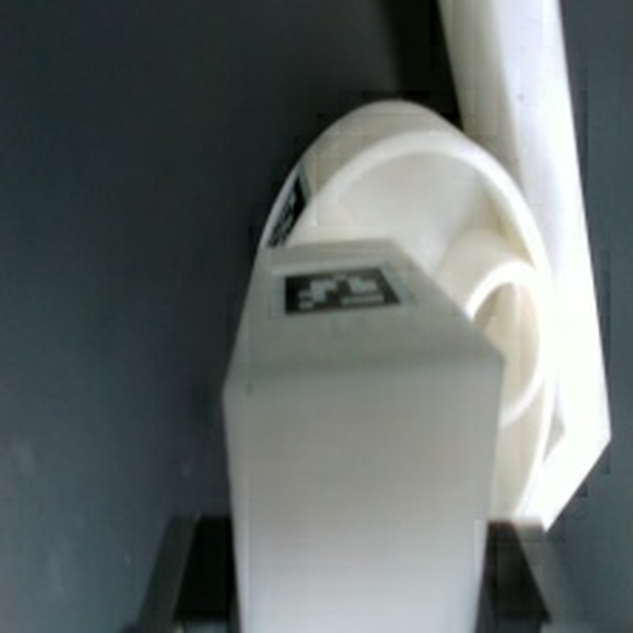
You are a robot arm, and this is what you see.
Input: Say the depth of the surface at x=405, y=74.
Output: approx. 15.6 cm
Input: Quick one: depth of the surface at x=168, y=413?
Output: approx. 15.6 cm
Input: What's the depth of the surface at x=57, y=371 in this frame?
Output: approx. 14.2 cm
Input: Report the point-to-point distance between the surface at x=57, y=371 and the surface at x=74, y=439.
Output: approx. 1.4 cm
Input: In this image, is the surface at x=103, y=151 over 10 cm away from the camera? (Y/N)
Output: Y
Input: Tell me the distance between the camera and the surface at x=74, y=439.
Output: approx. 14.8 cm
Input: Give the 3D distance separating the surface at x=405, y=74 and the surface at x=103, y=151.
Output: approx. 9.9 cm
